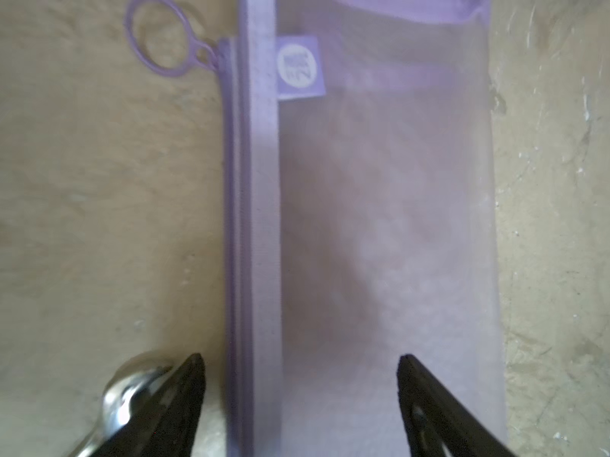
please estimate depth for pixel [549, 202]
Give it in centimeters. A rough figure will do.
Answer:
roughly 15 centimeters
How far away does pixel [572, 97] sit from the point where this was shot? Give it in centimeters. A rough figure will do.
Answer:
roughly 16 centimeters
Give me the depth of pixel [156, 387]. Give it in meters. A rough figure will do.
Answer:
roughly 0.09 meters
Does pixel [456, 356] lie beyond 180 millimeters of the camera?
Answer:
no
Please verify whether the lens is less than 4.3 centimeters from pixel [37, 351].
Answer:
no
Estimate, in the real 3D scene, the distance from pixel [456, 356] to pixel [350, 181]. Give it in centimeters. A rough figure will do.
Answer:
roughly 10 centimeters
